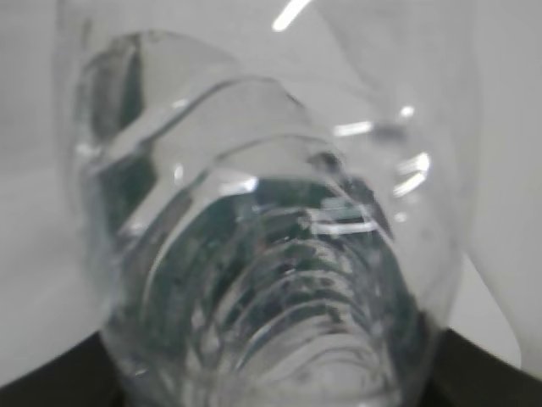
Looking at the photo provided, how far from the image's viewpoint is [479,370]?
0.067m

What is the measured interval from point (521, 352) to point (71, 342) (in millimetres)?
545

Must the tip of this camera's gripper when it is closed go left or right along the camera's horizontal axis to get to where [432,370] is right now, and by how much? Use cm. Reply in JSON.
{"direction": "right", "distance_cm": 2.7}

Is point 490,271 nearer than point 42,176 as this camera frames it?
No

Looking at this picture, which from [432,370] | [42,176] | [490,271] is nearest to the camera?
[432,370]

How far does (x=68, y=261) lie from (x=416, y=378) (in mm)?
189

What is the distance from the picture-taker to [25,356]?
182 millimetres

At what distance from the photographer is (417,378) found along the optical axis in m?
0.072

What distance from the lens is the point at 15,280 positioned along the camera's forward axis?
0.628ft

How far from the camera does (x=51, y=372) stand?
0.067 m

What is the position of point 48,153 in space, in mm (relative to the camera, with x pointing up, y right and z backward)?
(19, -121, -226)

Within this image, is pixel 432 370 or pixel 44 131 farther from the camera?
pixel 44 131

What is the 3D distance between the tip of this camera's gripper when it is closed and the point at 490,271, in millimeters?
456

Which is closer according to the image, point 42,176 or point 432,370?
point 432,370

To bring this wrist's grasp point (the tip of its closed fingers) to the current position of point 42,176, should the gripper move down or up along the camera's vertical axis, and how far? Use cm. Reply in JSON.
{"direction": "up", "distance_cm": 3.1}

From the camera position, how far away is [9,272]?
19.1 cm

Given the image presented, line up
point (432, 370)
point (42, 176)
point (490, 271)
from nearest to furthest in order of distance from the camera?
point (432, 370) < point (42, 176) < point (490, 271)

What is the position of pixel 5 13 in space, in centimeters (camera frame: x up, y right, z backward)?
(10.1, -15.5, -24.1)

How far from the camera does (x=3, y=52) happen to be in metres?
0.231

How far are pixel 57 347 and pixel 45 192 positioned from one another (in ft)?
0.253

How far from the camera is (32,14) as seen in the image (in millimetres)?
254

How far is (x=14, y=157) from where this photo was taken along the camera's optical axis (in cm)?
21.3

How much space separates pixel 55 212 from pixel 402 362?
19.5 centimetres

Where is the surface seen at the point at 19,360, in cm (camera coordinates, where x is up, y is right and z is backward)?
(-7.4, -10.9, -18.0)

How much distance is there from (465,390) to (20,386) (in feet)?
0.217

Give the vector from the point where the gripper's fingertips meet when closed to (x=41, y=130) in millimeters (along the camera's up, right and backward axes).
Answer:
(57, -125, -107)

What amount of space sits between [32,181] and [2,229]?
2.9 cm
